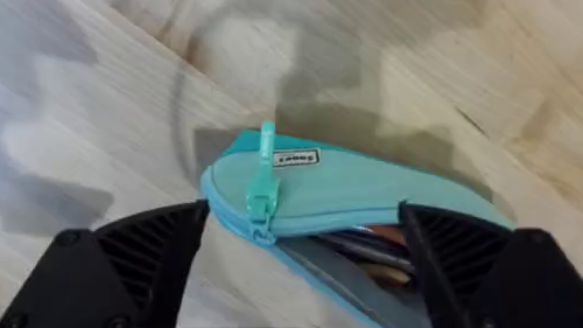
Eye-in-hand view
Is the pens at pixel column 370, row 256 at less than 16 cm from the camera? Reply YES or NO.
=> NO.
Tell me the distance between the camera and the bag at pixel column 352, row 203.
=> 23.4 cm.
Checking: how far is point column 434, row 42 from the bag at pixel column 352, row 203?
=> 13.6 cm.
How much is the distance from point column 501, row 166 to the pens at pixel column 370, row 256?
=> 12.2 cm.
I'm checking: point column 355, row 121 further than 15 cm from the camera? Reply YES or NO.
=> YES.
Report the point-to-point distance between point column 268, row 192 and point column 575, row 54.
=> 23.7 cm.
